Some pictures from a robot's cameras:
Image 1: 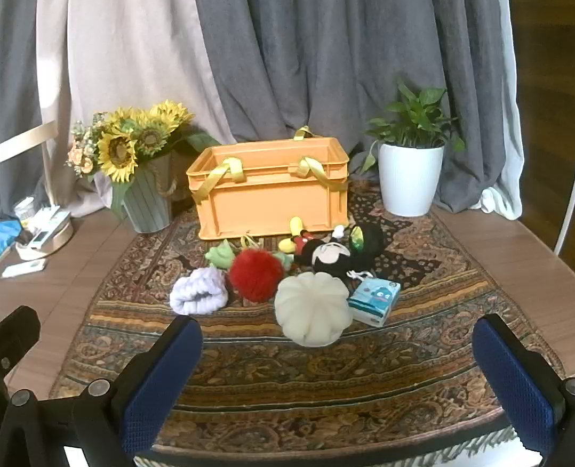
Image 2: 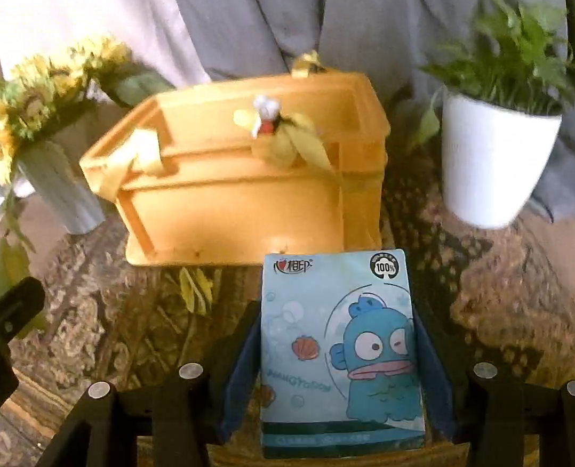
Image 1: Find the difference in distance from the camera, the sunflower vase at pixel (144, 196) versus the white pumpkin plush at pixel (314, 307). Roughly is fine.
27 centimeters.
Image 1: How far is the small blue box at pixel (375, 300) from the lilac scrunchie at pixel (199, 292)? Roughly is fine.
24 centimeters.
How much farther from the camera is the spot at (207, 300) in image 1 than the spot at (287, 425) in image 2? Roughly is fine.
37 centimeters.
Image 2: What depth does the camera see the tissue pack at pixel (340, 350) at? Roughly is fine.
10 centimeters.
